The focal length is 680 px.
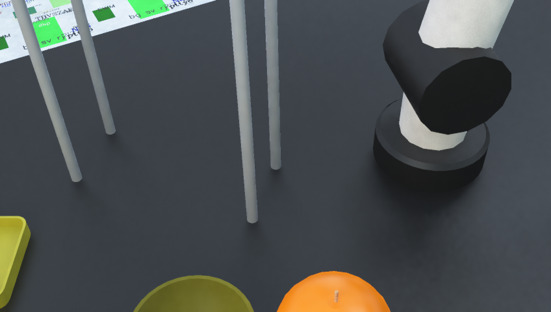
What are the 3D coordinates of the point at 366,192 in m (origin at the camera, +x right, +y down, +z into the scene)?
(0.082, 0.032, 0.608)

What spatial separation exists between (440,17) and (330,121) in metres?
0.188

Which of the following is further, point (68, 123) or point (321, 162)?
point (68, 123)

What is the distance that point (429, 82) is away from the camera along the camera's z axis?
519mm

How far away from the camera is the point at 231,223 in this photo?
585mm

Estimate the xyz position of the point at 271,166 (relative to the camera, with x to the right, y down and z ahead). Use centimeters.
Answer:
(-0.4, 0.9, 63.1)

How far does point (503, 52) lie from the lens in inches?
29.62

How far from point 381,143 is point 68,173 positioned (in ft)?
0.954

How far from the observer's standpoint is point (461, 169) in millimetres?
585

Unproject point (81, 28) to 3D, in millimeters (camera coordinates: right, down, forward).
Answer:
(-167, -110, 583)

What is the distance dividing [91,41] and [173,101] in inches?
5.11

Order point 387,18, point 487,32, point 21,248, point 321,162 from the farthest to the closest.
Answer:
point 387,18 > point 321,162 > point 21,248 > point 487,32

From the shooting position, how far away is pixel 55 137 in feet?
2.195

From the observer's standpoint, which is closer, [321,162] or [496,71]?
[496,71]

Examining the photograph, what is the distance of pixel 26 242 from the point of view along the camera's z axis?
0.572m

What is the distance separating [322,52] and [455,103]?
249 millimetres

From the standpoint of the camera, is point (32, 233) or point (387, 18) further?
point (387, 18)

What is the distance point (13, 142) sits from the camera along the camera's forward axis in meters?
0.665

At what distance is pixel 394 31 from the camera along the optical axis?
1.877 feet

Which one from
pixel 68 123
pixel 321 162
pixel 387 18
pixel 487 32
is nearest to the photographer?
pixel 487 32

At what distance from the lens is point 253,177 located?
54.7 cm

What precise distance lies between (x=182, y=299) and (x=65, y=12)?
5.732 feet

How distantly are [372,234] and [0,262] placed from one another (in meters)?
0.310
